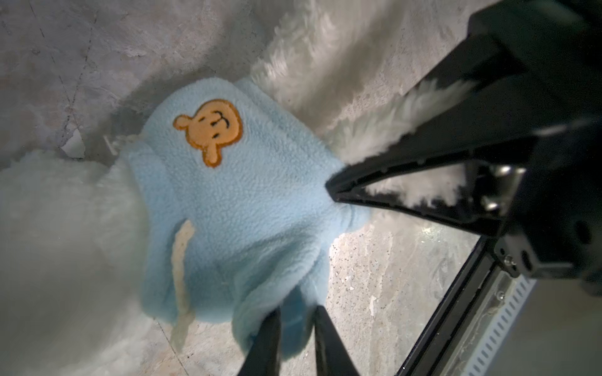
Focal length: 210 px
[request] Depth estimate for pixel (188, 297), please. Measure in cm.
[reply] 10.1 cm
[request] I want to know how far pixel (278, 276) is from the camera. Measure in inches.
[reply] 3.5 in
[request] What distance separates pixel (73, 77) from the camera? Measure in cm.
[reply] 16.5 cm
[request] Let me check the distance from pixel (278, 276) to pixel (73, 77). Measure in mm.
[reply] 217 mm
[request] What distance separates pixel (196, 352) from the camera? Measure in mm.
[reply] 196 mm
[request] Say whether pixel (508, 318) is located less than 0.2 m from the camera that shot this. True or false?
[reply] false
